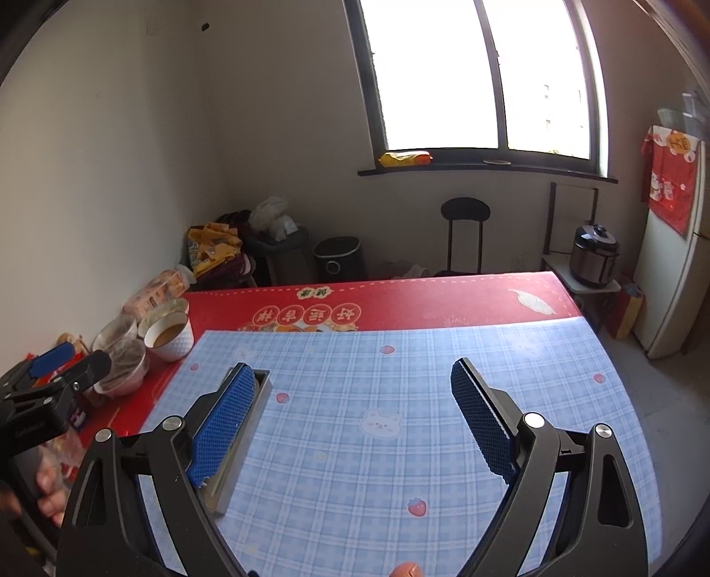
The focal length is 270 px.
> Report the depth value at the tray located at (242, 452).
It's about 14.2 inches away.
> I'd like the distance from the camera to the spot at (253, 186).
It's 53.8 inches away.
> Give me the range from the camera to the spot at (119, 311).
It's 28.9 inches away.
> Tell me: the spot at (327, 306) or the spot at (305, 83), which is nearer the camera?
Going with the spot at (327, 306).
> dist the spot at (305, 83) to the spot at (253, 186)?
About 24.8 inches.
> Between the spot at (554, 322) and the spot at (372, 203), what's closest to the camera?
The nearer one is the spot at (554, 322).
